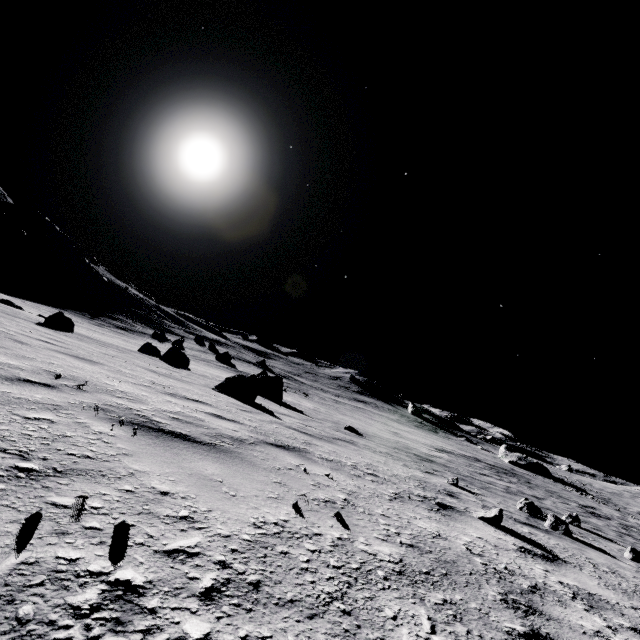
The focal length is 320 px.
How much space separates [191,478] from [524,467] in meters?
57.6

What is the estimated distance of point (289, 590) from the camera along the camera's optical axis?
129 cm

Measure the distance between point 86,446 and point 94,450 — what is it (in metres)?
0.07

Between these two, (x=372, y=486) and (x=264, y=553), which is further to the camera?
(x=372, y=486)

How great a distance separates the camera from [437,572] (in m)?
1.95

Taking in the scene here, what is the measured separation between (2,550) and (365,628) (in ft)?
4.16

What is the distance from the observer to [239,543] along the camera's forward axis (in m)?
1.50

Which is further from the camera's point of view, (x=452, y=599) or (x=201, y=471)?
(x=201, y=471)

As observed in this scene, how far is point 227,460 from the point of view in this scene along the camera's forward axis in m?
2.71

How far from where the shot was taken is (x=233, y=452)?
301 cm

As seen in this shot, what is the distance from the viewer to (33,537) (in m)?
1.09

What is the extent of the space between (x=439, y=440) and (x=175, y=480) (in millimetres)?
38813

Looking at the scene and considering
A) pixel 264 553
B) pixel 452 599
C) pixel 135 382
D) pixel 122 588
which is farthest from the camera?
pixel 135 382

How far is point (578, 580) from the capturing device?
288 cm

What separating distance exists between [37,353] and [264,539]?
4736mm

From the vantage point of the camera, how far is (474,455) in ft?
106

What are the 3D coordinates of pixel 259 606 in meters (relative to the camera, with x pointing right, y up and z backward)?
(-0.22, -1.02, -1.14)

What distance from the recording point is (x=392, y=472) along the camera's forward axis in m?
5.48

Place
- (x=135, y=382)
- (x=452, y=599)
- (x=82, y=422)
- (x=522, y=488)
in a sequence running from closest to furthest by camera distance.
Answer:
(x=452, y=599) < (x=82, y=422) < (x=135, y=382) < (x=522, y=488)

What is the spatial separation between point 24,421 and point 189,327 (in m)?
69.8

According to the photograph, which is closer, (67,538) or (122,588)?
(122,588)

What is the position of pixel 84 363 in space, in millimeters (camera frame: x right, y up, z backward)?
(-3800, -702, -5164)

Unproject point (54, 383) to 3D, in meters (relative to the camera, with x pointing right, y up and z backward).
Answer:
(-2.66, -0.64, -3.21)
